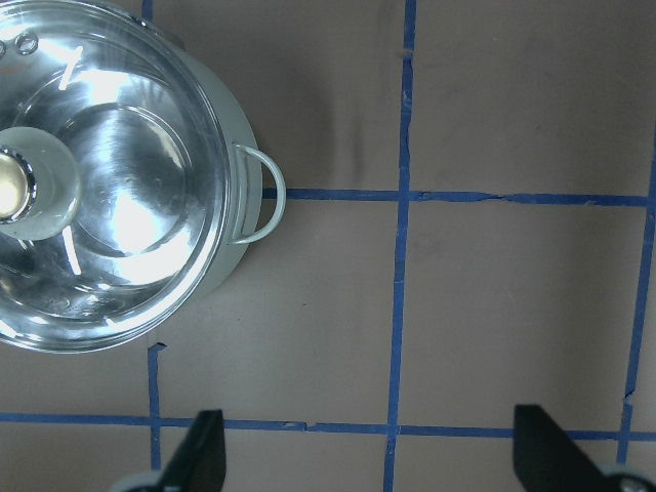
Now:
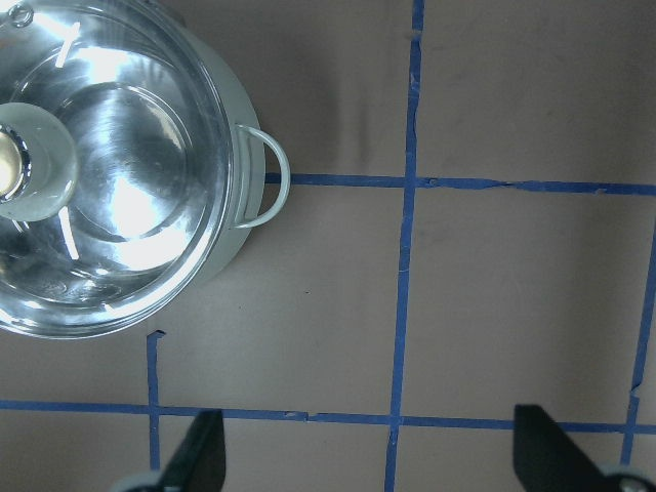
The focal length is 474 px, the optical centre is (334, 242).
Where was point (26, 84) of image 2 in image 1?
[29, 106]
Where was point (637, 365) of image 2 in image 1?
[630, 373]
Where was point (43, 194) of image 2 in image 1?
[48, 214]
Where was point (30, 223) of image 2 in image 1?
[35, 242]
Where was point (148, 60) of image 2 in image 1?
[147, 82]
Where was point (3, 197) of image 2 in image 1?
[9, 217]
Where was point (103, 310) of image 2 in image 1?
[105, 324]
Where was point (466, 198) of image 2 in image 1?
[459, 210]
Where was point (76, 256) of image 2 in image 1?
[79, 272]
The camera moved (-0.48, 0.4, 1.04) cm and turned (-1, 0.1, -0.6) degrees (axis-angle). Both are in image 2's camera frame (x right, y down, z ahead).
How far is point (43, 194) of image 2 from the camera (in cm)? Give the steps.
Same point in image 1: (48, 214)
Lens distortion: small
Corrected for the turn = (48, 214) rotated by (1, -0.1, 0.6) degrees = (47, 203)
Disparity in y = 203 - 194 = 9 px, too small to triangulate
Depth ≈ 27.3 cm
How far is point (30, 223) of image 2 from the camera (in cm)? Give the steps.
Same point in image 1: (35, 242)
Lens distortion: small
Corrected for the turn = (35, 242) rotated by (1, -0.1, 0.6) degrees = (34, 231)
Disparity in y = 231 - 223 = 8 px, too small to triangulate
Depth ≈ 38.1 cm
